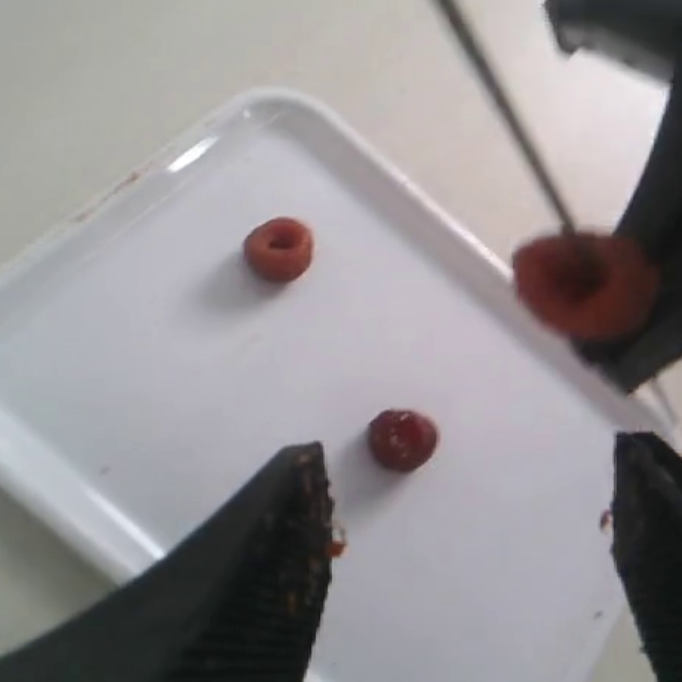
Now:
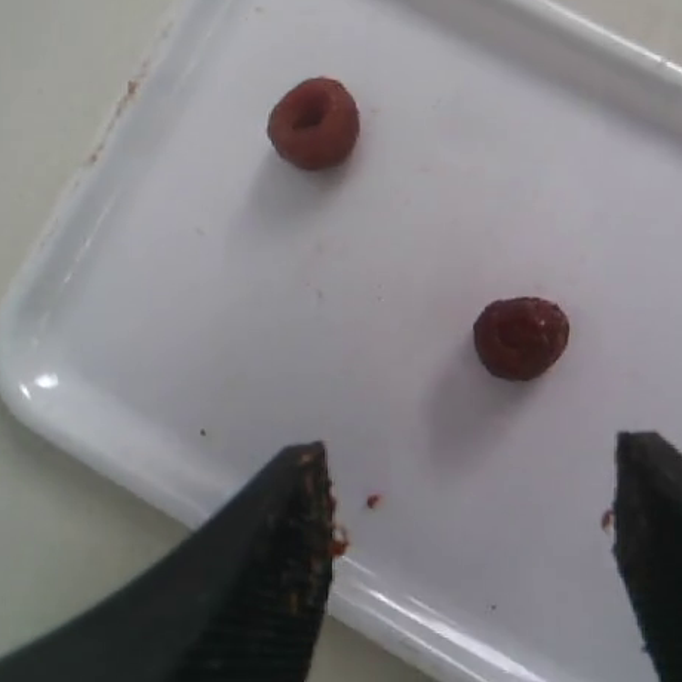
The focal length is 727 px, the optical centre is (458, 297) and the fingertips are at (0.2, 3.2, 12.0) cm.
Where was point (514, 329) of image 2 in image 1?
[406, 429]
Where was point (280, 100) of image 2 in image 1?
[263, 223]
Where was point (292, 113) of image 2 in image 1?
[272, 235]
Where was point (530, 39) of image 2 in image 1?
[434, 236]
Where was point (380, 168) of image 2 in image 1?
[316, 293]
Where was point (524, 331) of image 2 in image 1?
[413, 432]
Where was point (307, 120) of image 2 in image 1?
[280, 244]
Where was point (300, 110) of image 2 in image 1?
[277, 235]
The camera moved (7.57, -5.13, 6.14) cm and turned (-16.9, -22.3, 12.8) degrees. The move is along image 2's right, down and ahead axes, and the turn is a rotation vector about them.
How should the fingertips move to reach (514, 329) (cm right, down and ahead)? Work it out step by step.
Same point in image 1: (406, 429)
Lens distortion: small
With the camera's turn undone = (406, 429) rotated by (16.9, 22.3, -12.8) degrees = (704, 188)
Shift in x = 704 − 514 = 190 px
Pixels from centre = 704 − 458 = 246 px
Depth = (focal length × move right − pixels from centre × move ahead) / shift = (727 × 7.57 − 246 × 6.14) / 190 = (5503.39 − 1510.44) / 190 = 3992.95 / 190 = 21.0 cm
Right of the camera = (x − centre x) × depth / focal length = (514 − 458) × 21.0 / 727 = 1.6 cm
Down from the camera = (y − centre y) × depth / focal length = (329 − 297) × 21.0 / 727 = 0.9 cm
From the fingertips = (right, down, depth) − fingertips = (1.6, 0.9, 21.0) − (0.2, 3.2, 12.0) = (1.4, -2.3, 9.0) cm
Between the fingers? no
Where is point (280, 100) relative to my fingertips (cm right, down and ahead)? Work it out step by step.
Same point in image 1: (263, 223)
Lens distortion: small
With the camera's turn undone = (263, 223) rotated by (16.9, 22.3, -12.8) degrees = (510, 14)
Shift in x = 510 − 280 = 230 px
Pixels from centre = 510 − 458 = 52 px
Depth = (focal length × move right − pixels from centre × move ahead) / shift = (727 × 7.57 − 52 × 6.14) / 230 = (5503.39 − 319.28) / 230 = 5184.11 / 230 = 22.5 cm
Right of the camera = (x − centre x) × depth / focal length = (280 − 458) × 22.5 / 727 = -5.5 cm
Down from the camera = (y − centre y) × depth / focal length = (100 − 297) × 22.5 / 727 = -6.1 cm
From the fingertips = (right, down, depth) − fingertips = (-5.5, -6.1, 22.5) − (0.2, 3.2, 12.0) = (-5.7, -9.3, 10.5) cm
Between the fingers? no
